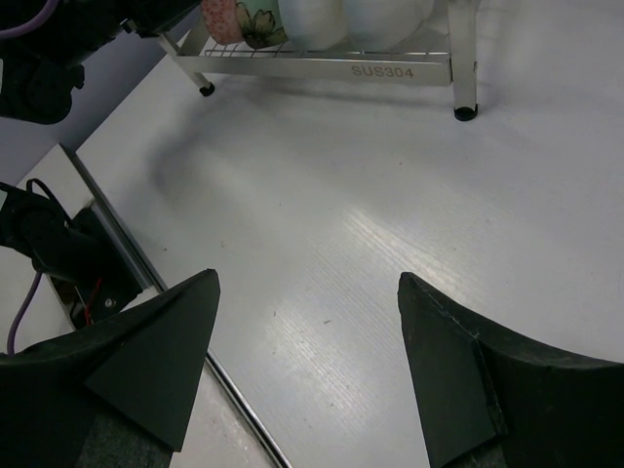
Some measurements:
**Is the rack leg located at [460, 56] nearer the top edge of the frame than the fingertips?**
yes

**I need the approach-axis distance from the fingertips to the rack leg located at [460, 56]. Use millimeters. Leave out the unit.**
249

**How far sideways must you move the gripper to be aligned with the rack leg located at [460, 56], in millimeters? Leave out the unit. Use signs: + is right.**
125

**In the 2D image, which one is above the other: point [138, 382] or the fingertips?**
the fingertips

